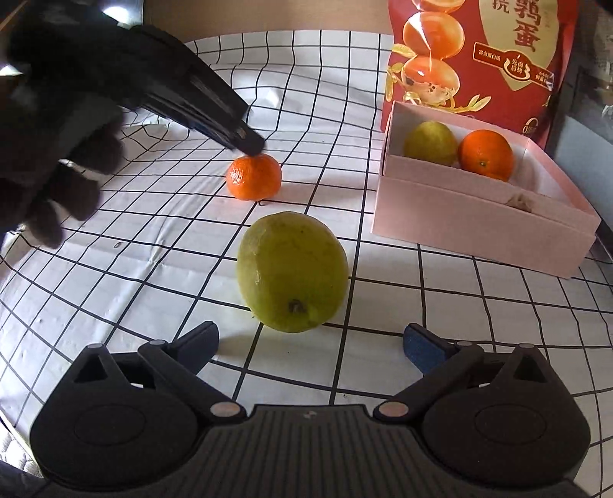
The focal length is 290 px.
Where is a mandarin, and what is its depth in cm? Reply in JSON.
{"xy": [254, 177], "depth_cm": 22.5}
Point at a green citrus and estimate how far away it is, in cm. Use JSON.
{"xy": [293, 272], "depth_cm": 11.7}
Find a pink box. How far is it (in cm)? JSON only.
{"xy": [479, 226], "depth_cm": 18.2}
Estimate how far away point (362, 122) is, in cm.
39.7
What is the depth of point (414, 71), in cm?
30.4
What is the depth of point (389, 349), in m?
0.15
